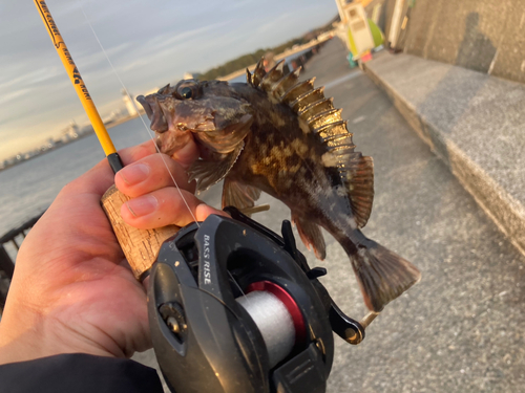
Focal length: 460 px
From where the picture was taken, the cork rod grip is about 220 mm away.
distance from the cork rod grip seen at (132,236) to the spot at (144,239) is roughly 7 mm
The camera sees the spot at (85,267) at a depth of 230 mm.
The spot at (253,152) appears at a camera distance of 240 mm.
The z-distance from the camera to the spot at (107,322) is 215 mm.
